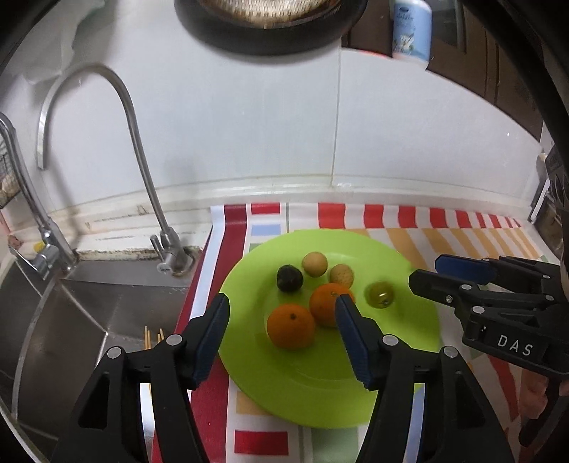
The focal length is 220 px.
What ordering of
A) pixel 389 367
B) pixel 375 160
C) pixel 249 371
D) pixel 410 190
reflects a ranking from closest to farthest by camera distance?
pixel 389 367, pixel 249 371, pixel 375 160, pixel 410 190

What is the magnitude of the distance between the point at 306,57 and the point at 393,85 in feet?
0.397

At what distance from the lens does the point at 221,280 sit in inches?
9.41

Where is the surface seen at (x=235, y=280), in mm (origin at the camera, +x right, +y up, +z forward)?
(-47, -39, 214)

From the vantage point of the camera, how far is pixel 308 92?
221 millimetres

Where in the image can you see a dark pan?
(270, 28)

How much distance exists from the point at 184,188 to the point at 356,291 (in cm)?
27.3

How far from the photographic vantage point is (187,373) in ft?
0.206

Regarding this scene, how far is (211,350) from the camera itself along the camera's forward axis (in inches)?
3.33

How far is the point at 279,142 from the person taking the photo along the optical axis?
266mm

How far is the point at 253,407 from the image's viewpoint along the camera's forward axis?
13.7 centimetres

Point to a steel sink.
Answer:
[53, 320]

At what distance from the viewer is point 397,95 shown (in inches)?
8.50

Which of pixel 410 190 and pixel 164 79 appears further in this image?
pixel 410 190

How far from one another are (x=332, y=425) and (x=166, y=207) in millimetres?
343

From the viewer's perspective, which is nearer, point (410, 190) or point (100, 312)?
point (100, 312)

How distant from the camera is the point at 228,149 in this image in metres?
0.269

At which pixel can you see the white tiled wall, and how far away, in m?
(391, 142), 0.264 m

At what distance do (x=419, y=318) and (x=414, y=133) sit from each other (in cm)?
25.6

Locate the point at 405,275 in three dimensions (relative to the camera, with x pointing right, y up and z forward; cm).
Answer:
(13.8, -3.8, 21.4)

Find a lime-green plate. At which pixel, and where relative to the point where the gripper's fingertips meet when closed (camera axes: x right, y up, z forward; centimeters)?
(320, 384), offset (3.1, -7.8, 1.5)
